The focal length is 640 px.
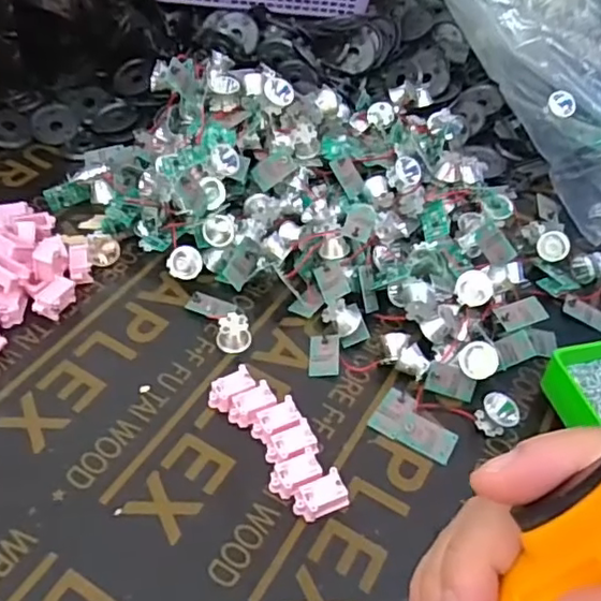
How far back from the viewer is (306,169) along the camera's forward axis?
491mm

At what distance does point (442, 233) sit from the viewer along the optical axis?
0.481 meters

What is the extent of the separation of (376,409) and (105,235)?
0.784ft

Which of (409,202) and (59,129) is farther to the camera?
(59,129)

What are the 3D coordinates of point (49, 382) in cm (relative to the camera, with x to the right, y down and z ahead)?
(-15.7, 5.2, 40.0)

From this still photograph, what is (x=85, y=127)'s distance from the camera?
0.582m

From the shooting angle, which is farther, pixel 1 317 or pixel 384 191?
pixel 384 191

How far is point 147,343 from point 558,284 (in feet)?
1.001

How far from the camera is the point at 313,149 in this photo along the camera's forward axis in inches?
19.34

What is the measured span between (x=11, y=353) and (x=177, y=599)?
7.72 inches

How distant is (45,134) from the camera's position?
1.880 ft

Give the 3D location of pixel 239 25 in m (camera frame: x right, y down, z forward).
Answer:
(-0.056, -0.253, 0.586)

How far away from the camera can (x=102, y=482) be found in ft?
1.177

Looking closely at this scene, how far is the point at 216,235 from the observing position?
460 mm

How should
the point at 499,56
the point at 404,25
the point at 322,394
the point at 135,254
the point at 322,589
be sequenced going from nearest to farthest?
1. the point at 322,589
2. the point at 322,394
3. the point at 135,254
4. the point at 499,56
5. the point at 404,25

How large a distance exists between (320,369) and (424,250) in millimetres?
128

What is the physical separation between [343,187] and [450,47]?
243mm

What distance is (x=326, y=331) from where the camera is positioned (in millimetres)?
441

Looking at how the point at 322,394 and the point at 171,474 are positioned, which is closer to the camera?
the point at 171,474

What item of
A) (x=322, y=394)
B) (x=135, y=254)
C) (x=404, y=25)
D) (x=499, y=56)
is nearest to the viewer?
(x=322, y=394)

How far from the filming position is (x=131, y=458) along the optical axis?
1.208 feet

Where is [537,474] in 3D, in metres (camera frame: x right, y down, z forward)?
(0.061, 0.045, 0.165)

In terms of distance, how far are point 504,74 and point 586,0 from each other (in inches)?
3.27
